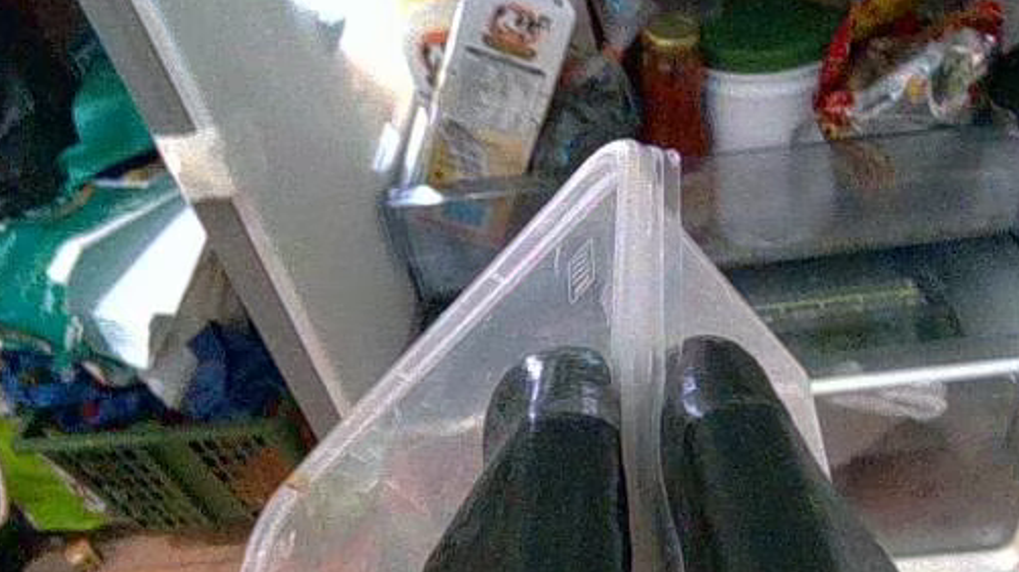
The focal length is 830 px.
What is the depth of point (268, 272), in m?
0.449
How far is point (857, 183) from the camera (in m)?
0.571
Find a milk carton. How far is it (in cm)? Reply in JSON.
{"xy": [492, 63], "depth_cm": 51.6}
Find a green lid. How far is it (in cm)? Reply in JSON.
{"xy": [762, 35], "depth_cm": 53.0}
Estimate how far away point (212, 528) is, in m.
0.978
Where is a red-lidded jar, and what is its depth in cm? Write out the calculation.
Location: (674, 80)
Endpoints: (640, 86), (703, 84)
Span in the image = √((703 − 640)² + (86 − 84)²) = 63 px
True span ≈ 4.1 cm
Distance from the camera = focal length × true span ÷ span in the image = 830 × 4.1 ÷ 63 = 54.0 cm
